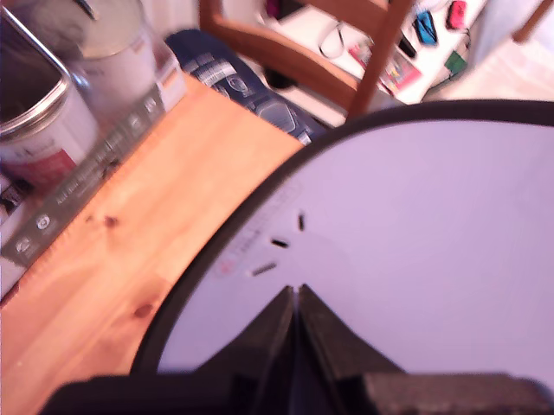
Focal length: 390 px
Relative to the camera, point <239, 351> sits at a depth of 88 millimeters.
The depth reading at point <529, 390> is 53 millimeters.
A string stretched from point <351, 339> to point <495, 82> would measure 1035 millimeters.
